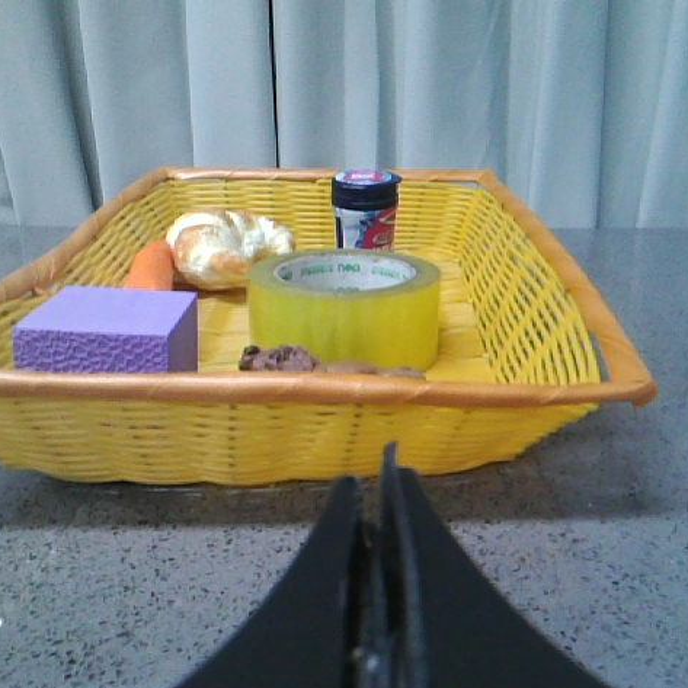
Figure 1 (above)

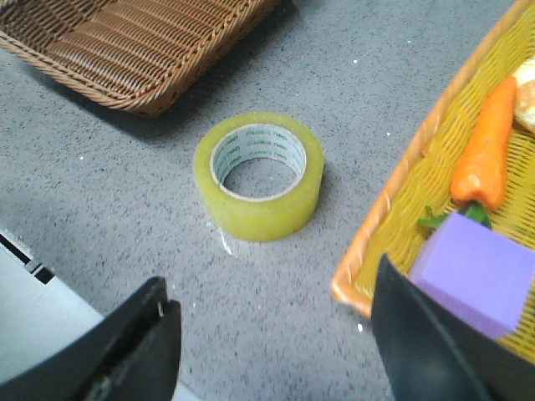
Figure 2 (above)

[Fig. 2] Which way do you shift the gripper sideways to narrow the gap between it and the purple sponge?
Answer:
Right
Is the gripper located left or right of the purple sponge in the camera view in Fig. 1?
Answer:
Right
